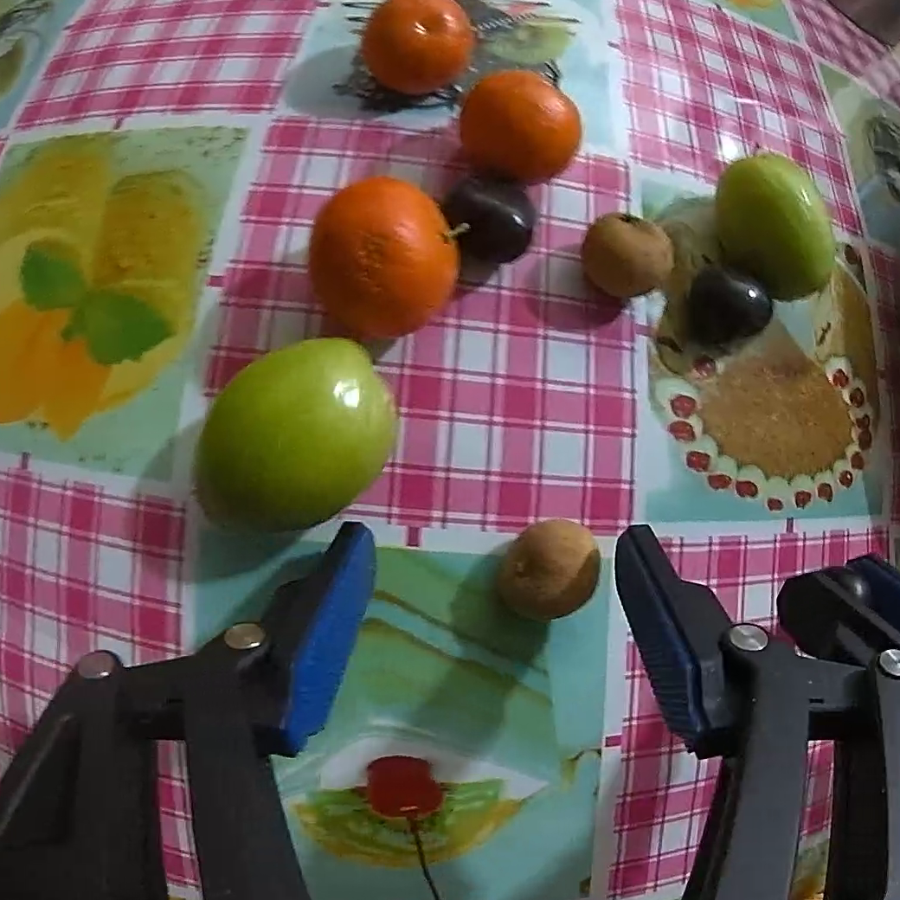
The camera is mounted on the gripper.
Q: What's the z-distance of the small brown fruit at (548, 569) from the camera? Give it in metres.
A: 0.119
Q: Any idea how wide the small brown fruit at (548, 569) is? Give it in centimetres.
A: 2.4
